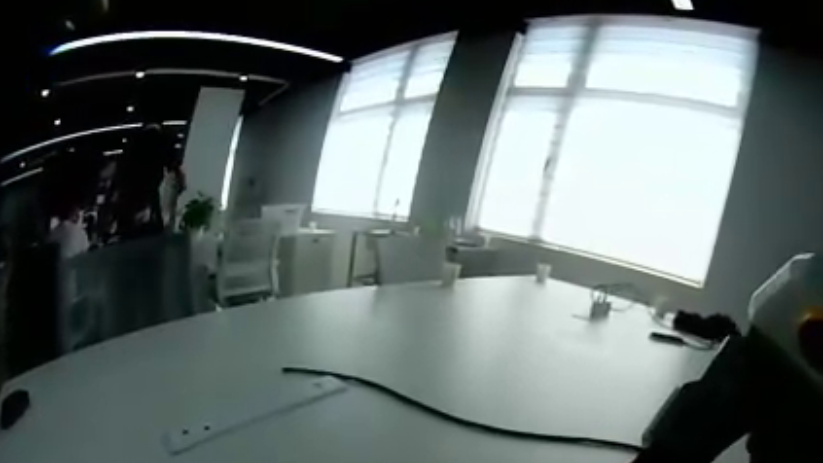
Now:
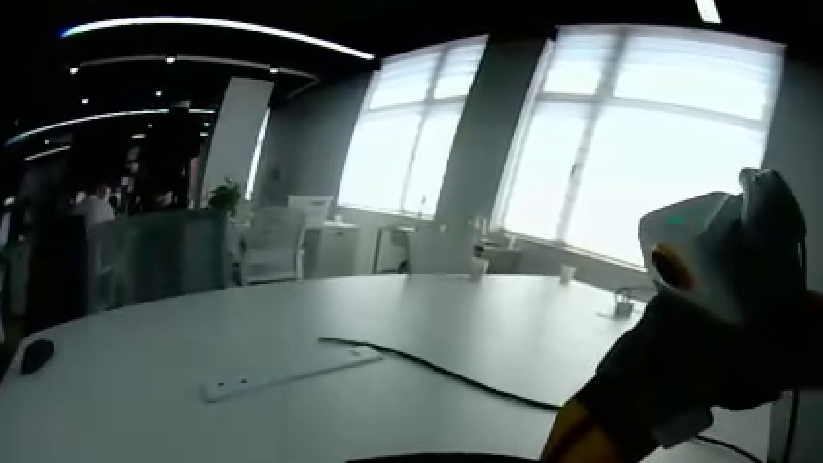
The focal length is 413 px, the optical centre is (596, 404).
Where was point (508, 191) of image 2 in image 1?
[482, 189]
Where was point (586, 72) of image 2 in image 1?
[557, 65]
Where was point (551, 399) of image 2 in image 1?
[524, 423]
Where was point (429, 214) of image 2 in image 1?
[403, 216]
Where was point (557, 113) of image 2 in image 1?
[529, 107]
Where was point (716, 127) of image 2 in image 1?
[691, 115]
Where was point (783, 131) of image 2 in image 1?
[759, 117]
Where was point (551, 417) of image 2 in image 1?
[522, 445]
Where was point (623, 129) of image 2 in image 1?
[597, 120]
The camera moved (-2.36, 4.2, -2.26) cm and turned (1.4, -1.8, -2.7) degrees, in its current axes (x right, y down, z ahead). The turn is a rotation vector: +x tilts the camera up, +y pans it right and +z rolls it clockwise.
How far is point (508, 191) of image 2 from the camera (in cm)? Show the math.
Same point in image 1: (482, 189)
Lens distortion: too large to triangulate
Estimated depth ≈ 290.5 cm
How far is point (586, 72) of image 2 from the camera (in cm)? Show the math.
Same point in image 1: (557, 65)
Lens distortion: too large to triangulate
Estimated depth ≈ 240.4 cm
